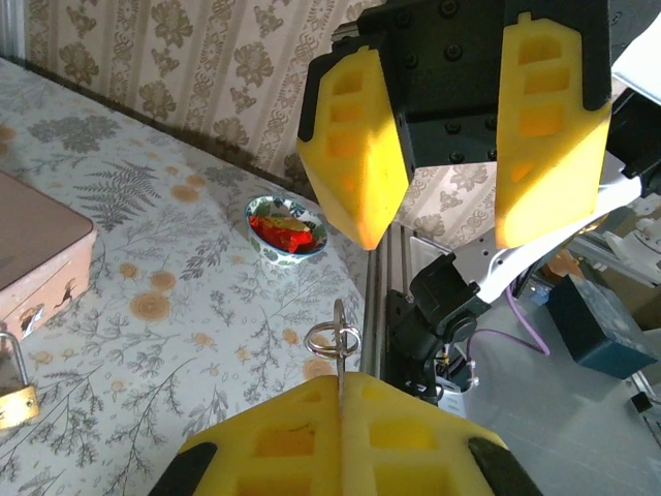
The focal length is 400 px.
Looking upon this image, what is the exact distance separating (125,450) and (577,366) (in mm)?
722

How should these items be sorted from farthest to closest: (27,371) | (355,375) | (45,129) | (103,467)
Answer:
1. (45,129)
2. (27,371)
3. (103,467)
4. (355,375)

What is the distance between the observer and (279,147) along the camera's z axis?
2.443 ft

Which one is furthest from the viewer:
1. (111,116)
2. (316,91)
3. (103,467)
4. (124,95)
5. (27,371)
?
(124,95)

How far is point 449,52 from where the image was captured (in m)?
0.144

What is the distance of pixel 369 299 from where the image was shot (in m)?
0.608

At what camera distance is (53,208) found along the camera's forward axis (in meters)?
0.367

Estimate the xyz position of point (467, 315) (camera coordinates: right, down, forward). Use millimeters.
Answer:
(153, 77, 460)

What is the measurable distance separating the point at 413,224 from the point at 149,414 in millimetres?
591

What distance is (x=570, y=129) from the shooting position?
9.7cm

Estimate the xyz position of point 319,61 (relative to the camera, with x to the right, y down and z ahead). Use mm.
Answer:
(-5, -66, 141)

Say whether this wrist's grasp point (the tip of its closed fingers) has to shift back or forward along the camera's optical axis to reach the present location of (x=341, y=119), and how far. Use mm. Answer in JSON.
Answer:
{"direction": "forward", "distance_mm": 37}

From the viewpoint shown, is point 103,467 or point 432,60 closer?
point 432,60

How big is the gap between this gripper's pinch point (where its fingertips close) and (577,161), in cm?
8.0

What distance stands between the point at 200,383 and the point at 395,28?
0.368 meters

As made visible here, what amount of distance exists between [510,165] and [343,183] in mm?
45

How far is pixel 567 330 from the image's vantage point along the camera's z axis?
0.748 metres

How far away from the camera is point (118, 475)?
0.316m

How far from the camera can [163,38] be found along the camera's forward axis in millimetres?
656

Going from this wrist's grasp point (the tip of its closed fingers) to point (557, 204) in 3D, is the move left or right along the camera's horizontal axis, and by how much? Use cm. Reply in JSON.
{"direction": "right", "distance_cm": 5.5}

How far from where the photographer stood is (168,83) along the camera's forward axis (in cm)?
69.9

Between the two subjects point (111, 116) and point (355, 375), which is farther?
point (111, 116)

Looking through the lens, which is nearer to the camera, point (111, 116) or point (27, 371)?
point (27, 371)

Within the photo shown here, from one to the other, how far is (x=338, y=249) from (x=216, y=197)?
21.0cm

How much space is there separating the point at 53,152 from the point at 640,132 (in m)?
0.699

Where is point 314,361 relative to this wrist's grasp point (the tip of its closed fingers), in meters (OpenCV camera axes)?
(-0.025, 0.100, 0.386)

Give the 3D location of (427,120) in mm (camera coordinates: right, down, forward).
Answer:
(38, -53, 165)
